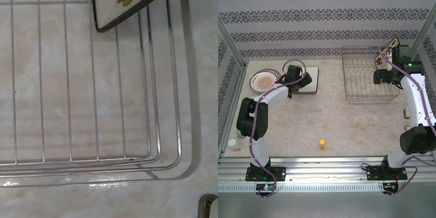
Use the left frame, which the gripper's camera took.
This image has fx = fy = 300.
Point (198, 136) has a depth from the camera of 37.8 centimetres.
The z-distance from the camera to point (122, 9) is 30.5 centimetres.
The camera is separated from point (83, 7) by 37.8 centimetres.
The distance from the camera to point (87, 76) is 36.4 centimetres.
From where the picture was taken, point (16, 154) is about 33.1 centimetres away.
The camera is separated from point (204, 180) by 37.0 centimetres.
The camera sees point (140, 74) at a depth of 37.7 centimetres.
